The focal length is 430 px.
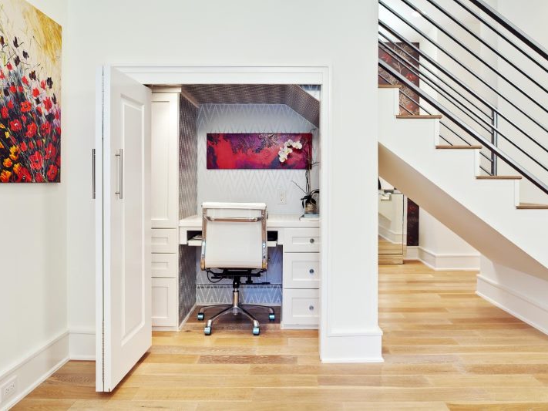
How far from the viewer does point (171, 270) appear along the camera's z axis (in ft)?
11.0

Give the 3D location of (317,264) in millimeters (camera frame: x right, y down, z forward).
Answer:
(346, 467, 3415)

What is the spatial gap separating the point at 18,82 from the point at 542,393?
126 inches

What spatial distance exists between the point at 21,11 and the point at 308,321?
8.94 feet

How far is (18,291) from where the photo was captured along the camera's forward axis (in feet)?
7.50

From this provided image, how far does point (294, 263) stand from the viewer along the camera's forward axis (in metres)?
3.41

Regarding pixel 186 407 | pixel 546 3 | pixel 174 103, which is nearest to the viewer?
pixel 186 407

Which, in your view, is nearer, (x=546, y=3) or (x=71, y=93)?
(x=71, y=93)

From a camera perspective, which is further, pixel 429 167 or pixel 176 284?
pixel 176 284

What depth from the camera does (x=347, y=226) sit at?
2745 mm

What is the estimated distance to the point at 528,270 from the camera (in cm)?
330

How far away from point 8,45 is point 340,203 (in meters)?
1.99

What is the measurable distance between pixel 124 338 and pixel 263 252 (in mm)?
1131

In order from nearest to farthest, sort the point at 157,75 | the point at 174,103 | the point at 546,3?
1. the point at 157,75
2. the point at 174,103
3. the point at 546,3

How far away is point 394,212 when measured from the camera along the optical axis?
605cm

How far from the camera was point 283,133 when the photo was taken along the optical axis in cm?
406

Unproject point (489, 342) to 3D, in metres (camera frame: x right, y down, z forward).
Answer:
(1.53, 0.97, 3.06)

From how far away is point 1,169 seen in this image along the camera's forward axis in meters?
2.10

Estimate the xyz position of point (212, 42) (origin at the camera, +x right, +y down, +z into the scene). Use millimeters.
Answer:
(-387, -1023, 2741)

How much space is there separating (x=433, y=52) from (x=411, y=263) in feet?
9.34

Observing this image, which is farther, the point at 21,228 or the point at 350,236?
the point at 350,236

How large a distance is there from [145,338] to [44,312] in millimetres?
616

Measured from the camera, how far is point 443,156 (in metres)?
2.85
